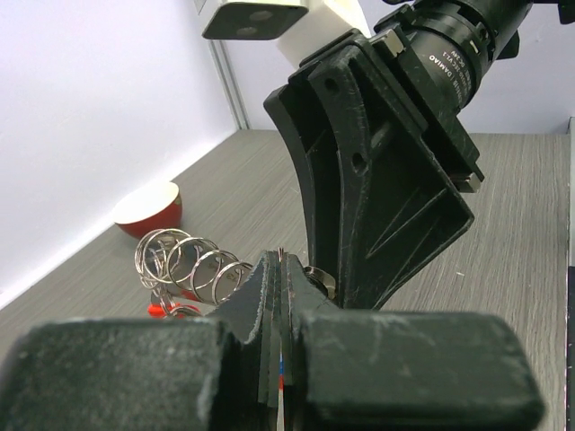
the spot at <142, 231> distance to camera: 0.548 metres
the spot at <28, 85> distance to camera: 0.561 metres
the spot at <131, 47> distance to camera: 0.692 metres
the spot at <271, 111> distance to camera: 0.186 metres
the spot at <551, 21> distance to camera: 0.516 metres
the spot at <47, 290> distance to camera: 0.551 metres
